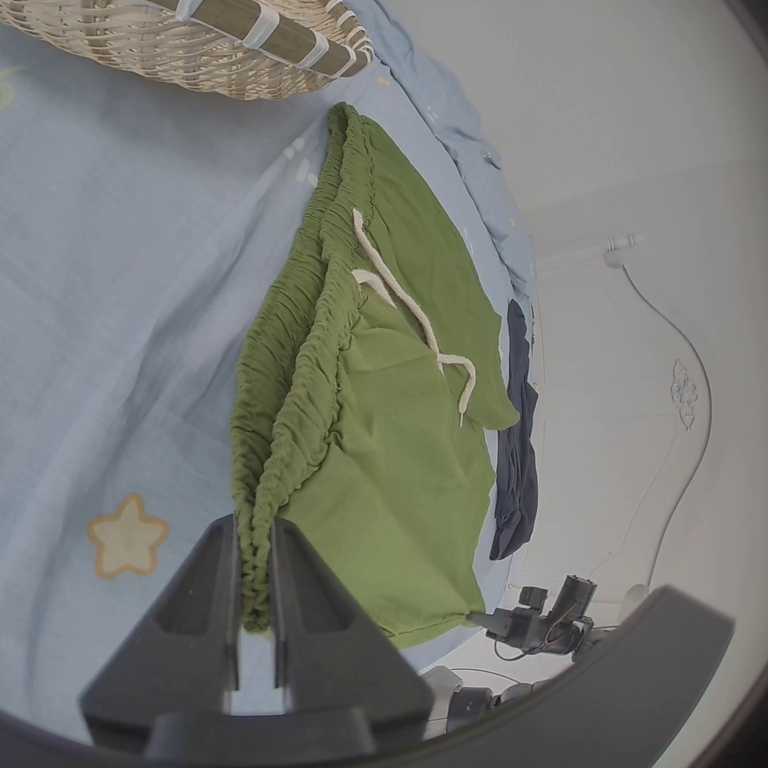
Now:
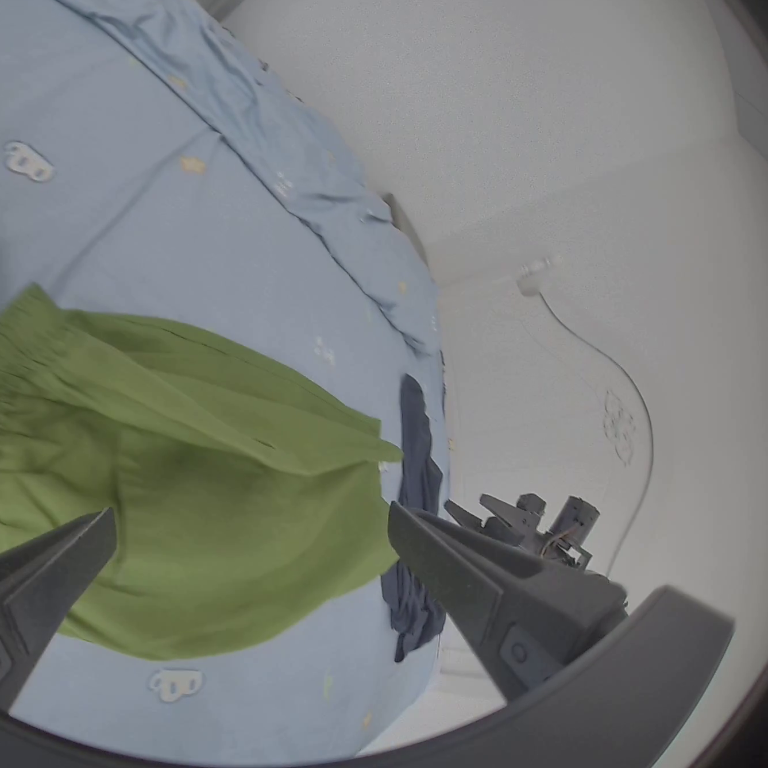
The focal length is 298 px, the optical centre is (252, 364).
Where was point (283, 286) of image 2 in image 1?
[442, 183]
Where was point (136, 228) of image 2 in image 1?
[369, 105]
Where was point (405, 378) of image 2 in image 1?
[512, 303]
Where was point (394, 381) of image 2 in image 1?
[504, 300]
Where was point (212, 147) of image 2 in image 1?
[388, 75]
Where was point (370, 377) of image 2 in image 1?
[491, 283]
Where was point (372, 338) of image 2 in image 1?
[490, 256]
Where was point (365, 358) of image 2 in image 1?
[488, 266]
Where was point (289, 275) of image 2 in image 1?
[443, 178]
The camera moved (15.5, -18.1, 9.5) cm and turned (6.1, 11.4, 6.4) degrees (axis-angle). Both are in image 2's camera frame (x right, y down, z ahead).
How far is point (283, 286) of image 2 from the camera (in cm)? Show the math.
Same point in image 1: (442, 183)
Lens distortion: too large to triangulate
Estimated depth: about 38.7 cm
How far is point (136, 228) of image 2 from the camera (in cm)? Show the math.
Same point in image 1: (369, 105)
Lens distortion: too large to triangulate
Estimated depth: about 24.7 cm
